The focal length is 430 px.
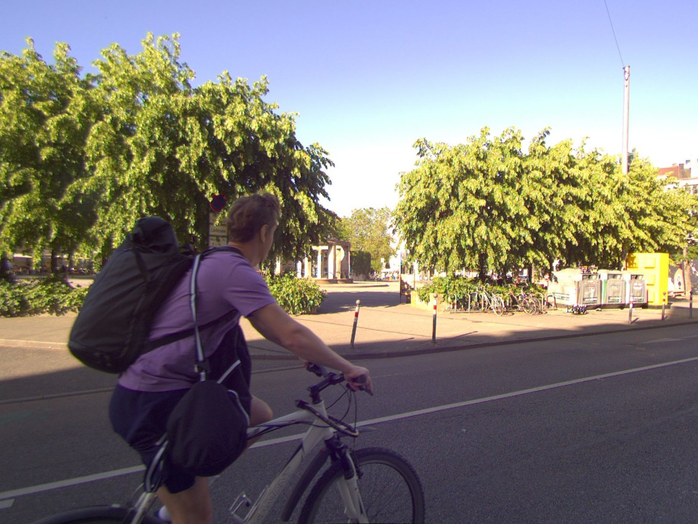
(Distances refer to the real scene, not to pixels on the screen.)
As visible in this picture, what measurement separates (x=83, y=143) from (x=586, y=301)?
17.7 m

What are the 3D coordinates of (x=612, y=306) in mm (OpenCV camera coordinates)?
(11132, 1793, 17417)

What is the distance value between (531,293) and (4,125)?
17.9 metres

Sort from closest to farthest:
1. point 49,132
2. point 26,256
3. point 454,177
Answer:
point 26,256 → point 49,132 → point 454,177

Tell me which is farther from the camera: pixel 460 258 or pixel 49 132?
pixel 460 258

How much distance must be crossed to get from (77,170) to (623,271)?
20.4m

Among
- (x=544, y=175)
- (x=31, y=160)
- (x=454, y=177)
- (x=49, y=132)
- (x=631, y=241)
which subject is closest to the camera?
(x=49, y=132)

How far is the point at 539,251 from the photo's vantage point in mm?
16393

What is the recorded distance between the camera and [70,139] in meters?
11.9

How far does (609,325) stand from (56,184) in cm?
1631

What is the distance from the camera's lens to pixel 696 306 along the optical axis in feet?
59.6

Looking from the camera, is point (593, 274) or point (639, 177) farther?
point (639, 177)

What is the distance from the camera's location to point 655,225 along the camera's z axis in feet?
63.7

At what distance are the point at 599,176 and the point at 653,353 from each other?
1207 centimetres

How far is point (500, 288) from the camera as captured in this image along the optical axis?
16.4 metres

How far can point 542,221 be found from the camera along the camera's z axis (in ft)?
57.4

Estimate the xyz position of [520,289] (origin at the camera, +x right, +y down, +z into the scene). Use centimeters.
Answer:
(682, 105, 1660)

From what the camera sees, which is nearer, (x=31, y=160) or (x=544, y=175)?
(x=31, y=160)

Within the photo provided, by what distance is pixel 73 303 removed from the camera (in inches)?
513

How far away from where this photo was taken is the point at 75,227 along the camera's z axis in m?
12.8

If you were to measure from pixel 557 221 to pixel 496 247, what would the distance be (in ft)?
12.4

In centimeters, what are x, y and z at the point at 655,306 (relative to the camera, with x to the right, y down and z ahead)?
(1313, 183, 1758)

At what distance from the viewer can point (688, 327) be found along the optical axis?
11907 mm
